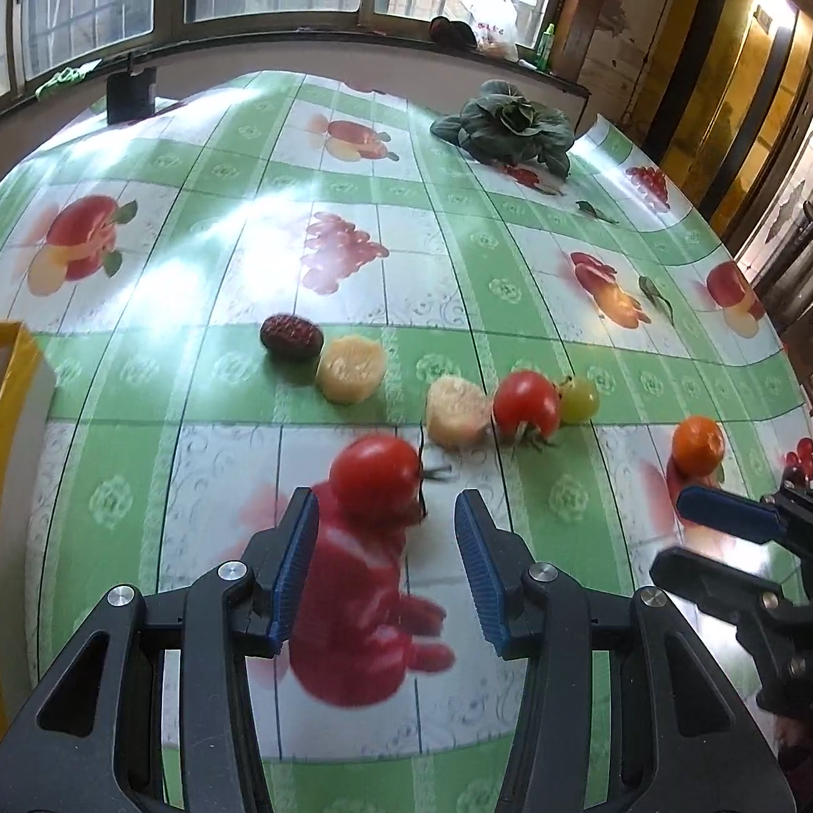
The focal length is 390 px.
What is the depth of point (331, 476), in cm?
14.0
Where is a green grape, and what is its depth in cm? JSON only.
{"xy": [579, 399], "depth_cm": 16.9}
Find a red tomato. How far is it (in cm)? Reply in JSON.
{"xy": [376, 477], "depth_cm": 13.0}
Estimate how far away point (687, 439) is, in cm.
16.6
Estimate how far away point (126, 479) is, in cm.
13.5
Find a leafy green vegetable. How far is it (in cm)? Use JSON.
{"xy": [509, 129], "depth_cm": 33.6}
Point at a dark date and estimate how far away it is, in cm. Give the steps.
Pixel: (291, 336)
Edges: (283, 360), (298, 315)
Span in the image = sqrt((298 - 283)**2 + (360 - 315)**2) = 47 px
True span ~ 2.1 cm
Depth = focal length * true span / span in the image = 390 * 2.1 / 47 = 17.4 cm
